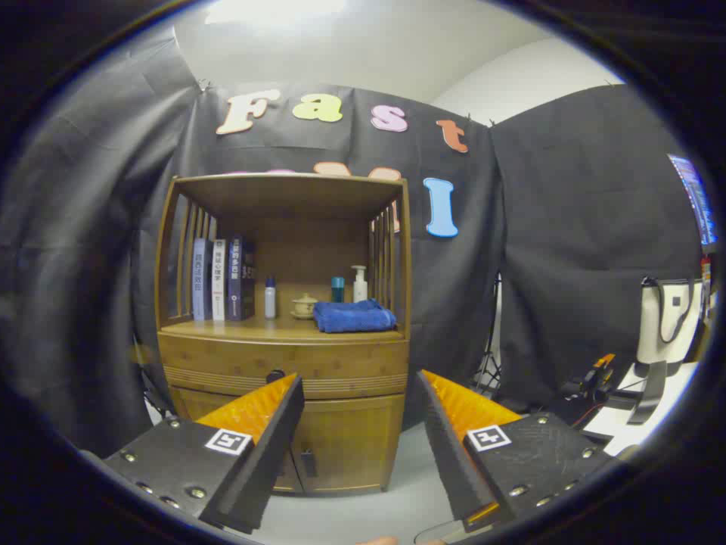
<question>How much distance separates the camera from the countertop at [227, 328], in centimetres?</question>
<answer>Close to 49.4 cm.</answer>
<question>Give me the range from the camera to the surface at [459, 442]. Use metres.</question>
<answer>0.064 m or so.</answer>
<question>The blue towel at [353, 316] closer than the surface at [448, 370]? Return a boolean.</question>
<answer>true</answer>
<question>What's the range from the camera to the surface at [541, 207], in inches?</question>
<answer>I'd estimate 36.2 in.</answer>
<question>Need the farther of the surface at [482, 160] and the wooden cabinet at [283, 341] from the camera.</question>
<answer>the surface at [482, 160]</answer>
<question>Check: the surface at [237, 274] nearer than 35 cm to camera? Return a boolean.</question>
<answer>false</answer>
